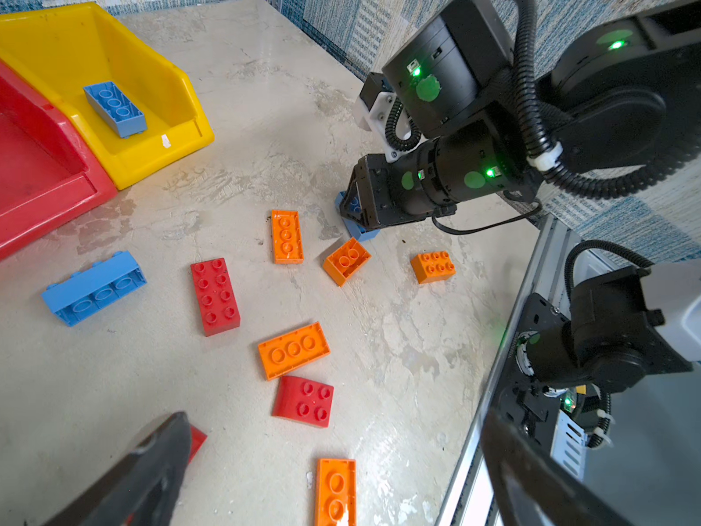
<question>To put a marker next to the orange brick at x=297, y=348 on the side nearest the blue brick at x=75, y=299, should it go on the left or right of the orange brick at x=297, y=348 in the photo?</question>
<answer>left</answer>
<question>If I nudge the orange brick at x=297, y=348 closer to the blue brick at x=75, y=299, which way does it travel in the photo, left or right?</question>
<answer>left</answer>
